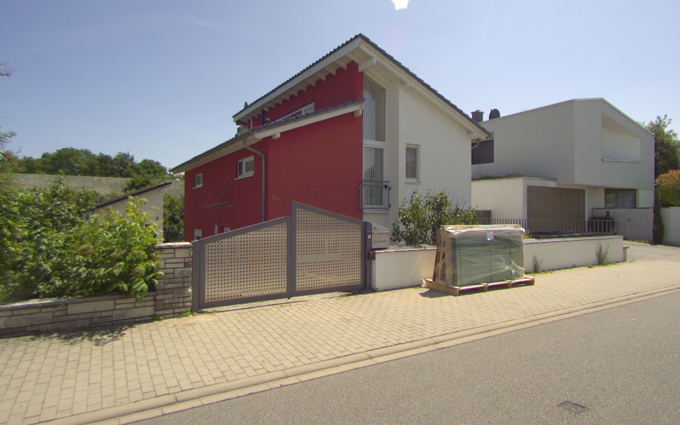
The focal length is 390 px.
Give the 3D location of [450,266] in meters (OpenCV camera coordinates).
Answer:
(2.10, 0.99, 7.42)

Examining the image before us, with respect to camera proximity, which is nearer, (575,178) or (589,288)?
(589,288)

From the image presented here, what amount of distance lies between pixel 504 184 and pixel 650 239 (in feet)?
24.0

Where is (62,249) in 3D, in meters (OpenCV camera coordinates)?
(-3.85, 0.49, 5.24)

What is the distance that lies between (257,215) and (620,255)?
11867 mm

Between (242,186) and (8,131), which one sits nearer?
(8,131)

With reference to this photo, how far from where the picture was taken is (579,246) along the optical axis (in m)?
11.5

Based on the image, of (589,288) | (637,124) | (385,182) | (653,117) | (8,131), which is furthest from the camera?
(653,117)

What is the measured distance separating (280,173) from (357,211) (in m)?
2.93

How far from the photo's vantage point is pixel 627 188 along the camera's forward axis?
928 inches

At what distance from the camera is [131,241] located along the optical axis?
5034 mm

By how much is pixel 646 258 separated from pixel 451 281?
943 centimetres

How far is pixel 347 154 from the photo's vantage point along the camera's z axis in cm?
1224

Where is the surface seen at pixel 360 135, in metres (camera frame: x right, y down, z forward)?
(0.65, -2.43, 12.53)

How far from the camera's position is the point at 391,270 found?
744cm

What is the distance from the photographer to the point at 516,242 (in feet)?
27.7

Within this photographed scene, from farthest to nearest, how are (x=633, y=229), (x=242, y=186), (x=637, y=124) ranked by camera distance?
(x=637, y=124) > (x=633, y=229) > (x=242, y=186)

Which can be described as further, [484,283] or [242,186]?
[242,186]

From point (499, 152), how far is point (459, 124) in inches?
346

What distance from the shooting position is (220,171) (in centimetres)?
1440

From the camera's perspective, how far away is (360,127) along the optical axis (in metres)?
12.6

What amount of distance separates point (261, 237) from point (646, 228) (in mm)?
21195

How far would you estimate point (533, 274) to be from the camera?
9.24 metres
